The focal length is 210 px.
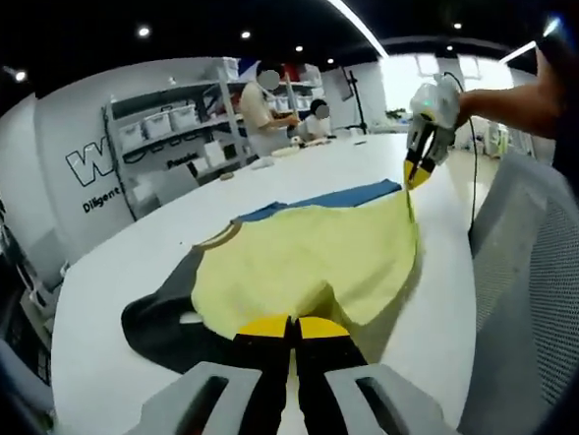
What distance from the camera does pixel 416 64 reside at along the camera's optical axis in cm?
345.6

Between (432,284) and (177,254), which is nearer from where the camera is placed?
(432,284)

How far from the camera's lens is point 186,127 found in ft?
6.288

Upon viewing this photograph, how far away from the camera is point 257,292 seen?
0.862ft

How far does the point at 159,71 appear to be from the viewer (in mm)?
1966

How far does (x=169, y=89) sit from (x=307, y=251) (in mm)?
2439

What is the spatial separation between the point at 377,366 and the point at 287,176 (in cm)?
81.2

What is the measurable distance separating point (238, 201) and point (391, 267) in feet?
1.785

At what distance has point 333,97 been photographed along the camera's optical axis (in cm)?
515.5

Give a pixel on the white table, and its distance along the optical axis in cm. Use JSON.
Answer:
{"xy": [121, 282], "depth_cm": 35.6}

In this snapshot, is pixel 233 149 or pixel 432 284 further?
pixel 233 149

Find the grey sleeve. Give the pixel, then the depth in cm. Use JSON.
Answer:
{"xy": [163, 317], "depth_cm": 24.2}

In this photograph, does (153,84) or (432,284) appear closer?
(432,284)

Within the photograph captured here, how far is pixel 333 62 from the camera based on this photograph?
15.415 feet

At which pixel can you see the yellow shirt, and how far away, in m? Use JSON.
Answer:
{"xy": [312, 258], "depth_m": 0.310}

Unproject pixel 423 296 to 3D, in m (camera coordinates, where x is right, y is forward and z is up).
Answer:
(0.159, 0.198, -0.093)

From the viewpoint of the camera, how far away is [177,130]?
1846mm

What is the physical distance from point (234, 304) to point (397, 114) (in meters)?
4.180

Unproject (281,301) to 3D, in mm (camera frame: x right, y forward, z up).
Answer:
(-10, 239, -102)

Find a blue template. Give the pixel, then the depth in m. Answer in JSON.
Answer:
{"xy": [341, 197], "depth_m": 0.523}

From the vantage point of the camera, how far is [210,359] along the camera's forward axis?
178mm
